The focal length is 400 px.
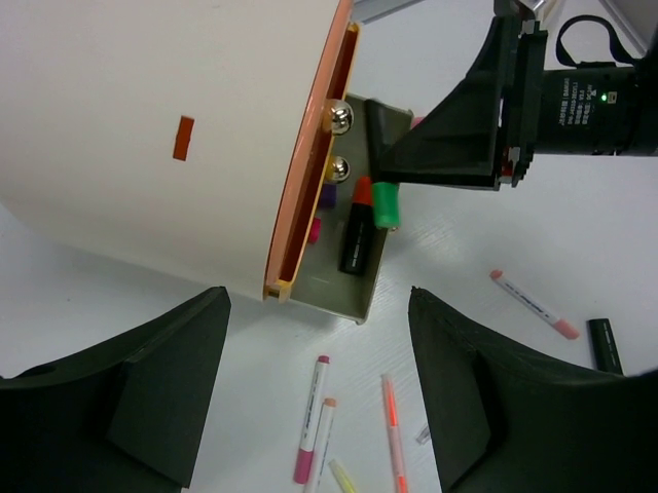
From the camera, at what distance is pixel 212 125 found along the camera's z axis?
206mm

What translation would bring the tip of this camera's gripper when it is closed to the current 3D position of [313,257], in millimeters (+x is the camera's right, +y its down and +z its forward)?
(-14, -8, 278)

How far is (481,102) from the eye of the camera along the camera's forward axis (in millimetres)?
265

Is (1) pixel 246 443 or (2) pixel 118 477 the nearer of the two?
(2) pixel 118 477

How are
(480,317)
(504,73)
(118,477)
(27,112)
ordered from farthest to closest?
1. (480,317)
2. (504,73)
3. (27,112)
4. (118,477)

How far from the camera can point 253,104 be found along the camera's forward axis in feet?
0.674

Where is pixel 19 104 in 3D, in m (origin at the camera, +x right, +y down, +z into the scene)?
(-0.160, -0.073, 0.203)

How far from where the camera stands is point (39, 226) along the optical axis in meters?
0.261

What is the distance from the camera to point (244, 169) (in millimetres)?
211

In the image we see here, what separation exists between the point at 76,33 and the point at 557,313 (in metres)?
0.519

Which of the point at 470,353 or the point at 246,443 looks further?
the point at 246,443

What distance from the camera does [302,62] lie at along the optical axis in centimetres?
21.0

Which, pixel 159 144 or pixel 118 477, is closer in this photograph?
pixel 118 477

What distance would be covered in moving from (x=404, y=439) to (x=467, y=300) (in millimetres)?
167

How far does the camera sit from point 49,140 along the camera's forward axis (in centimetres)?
20.9

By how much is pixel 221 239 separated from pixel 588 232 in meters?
0.481

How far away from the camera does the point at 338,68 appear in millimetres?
301

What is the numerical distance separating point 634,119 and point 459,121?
0.104 meters

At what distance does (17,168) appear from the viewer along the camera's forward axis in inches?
8.62

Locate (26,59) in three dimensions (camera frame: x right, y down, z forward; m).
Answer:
(-0.153, -0.094, 0.200)

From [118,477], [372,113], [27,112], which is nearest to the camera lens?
[118,477]

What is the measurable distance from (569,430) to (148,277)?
1.396 ft

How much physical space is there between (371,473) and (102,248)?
0.329 m

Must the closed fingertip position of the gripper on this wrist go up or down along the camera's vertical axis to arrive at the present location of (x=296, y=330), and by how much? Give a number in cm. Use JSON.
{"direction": "down", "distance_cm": 6.9}

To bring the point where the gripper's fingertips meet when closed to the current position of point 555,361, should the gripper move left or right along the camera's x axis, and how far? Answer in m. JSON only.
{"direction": "right", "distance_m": 0.052}

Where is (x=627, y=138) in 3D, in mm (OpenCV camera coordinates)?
(186, -69, 251)

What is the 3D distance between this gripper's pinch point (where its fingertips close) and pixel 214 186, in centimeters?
10.1
